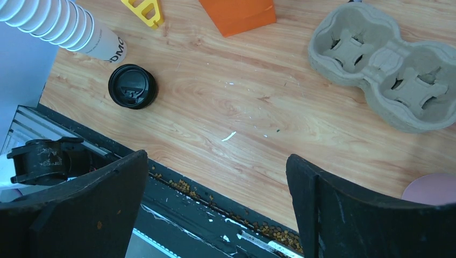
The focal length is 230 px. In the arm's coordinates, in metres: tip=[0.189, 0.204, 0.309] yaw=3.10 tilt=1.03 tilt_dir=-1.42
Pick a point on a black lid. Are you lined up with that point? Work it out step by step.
Black lid: at (133, 88)
Spot straight below the gripper: (272, 155)
Error right in the image ~ -0.284 m
Error up in the image ~ 0.144 m
Image right, in the arm's axes = (cos(yaw), sin(yaw)) = (cos(3.10), sin(3.10)) = (-0.999, 0.042)
Image up, in the arm's axes = (-sin(yaw), cos(yaw)) = (-0.042, -0.999)
Move = error right * image right + error up * image up = -0.284 * (-0.999, 0.042) + 0.144 * (-0.042, -0.999) = (0.278, -0.156) m
Target = tip + move = (0.189, 0.204) + (0.278, -0.156) = (0.467, 0.048) m
Length of the move = sqrt(0.278**2 + (-0.156)**2) = 0.319 m
Lined up (within 0.02 m)? 0.319 >= 0.02, so no
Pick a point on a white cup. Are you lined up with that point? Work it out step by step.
White cup: at (24, 15)
Spot straight below the gripper: (272, 155)
Error right in the image ~ -0.341 m
Error up in the image ~ 0.214 m
Image right, in the arm's axes = (cos(yaw), sin(yaw)) = (cos(3.10), sin(3.10)) = (-0.999, 0.042)
Image up, in the arm's axes = (-sin(yaw), cos(yaw)) = (-0.042, -0.999)
Move = error right * image right + error up * image up = -0.341 * (-0.999, 0.042) + 0.214 * (-0.042, -0.999) = (0.332, -0.228) m
Target = tip + move = (0.189, 0.204) + (0.332, -0.228) = (0.521, -0.024) m
Length of the move = sqrt(0.332**2 + (-0.228)**2) = 0.403 m
Lined up (within 0.02 m)? 0.403 >= 0.02, so no
